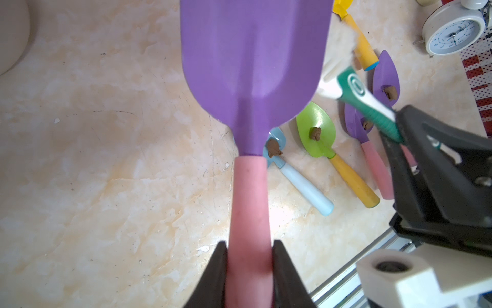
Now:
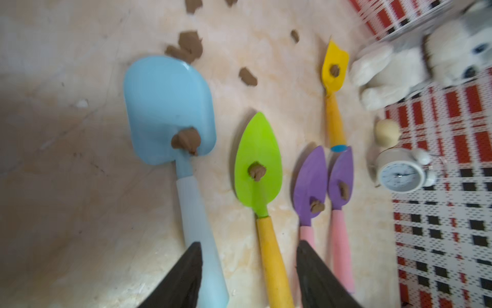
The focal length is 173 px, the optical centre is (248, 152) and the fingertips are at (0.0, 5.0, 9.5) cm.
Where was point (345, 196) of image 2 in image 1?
[393, 96]
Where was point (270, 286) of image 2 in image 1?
[354, 188]
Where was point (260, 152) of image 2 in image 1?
[311, 120]
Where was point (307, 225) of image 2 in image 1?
[365, 141]
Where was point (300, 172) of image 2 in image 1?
[345, 110]
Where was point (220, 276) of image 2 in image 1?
[323, 196]
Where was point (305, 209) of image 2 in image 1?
[360, 130]
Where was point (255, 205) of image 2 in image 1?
[324, 152]
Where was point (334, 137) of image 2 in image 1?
[364, 59]
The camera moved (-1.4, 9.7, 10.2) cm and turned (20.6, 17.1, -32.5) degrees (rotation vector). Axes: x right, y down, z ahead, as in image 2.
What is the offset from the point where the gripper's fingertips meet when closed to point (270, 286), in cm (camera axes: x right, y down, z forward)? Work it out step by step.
Same point in image 1: (354, 188)
Lens distortion: small, but non-square pixels can throw off triangulation
Depth ≈ 17.5 cm
Right of the camera ≈ 2.2 cm
Down from the camera ≈ 12.7 cm
Offset = (right, down, depth) - fingertips = (2.2, 12.7, 17.5) - (0.0, 5.0, 9.5) = (2.2, 7.7, 8.0) cm
Between the fingers? no
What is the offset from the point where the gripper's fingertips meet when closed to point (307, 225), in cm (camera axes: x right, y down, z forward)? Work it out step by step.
Same point in image 1: (365, 141)
Lens distortion: small
Without the rotation = (365, 141) rotated by (-20.6, -17.1, 32.5) degrees = (282, 249)
Shift in x = 282 - 307 = -25 px
Pixels from centre = 282 - 248 = 34 px
Depth = (focal length · move right - pixels from centre · move ahead) / shift = (173 · (-1.4) - 34 · 10.2) / (-25) = (-242.2 - 346.8) / (-25) = -589 / (-25) = 23.6 cm
Right of the camera ≈ 8.0 cm
Down from the camera ≈ 9.4 cm
Offset = (right, down, depth) - fingertips = (8.0, 9.4, 23.6) - (0.0, 5.0, 9.5) = (8.0, 4.4, 14.1) cm
Between the fingers? no
